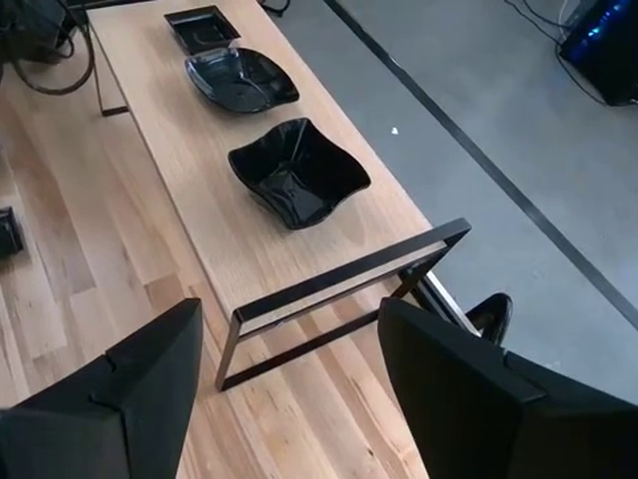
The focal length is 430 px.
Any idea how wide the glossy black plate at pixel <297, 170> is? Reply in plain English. I'd estimate 3.3 in.
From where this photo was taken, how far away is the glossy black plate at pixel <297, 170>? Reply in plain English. That's 14.3 in.
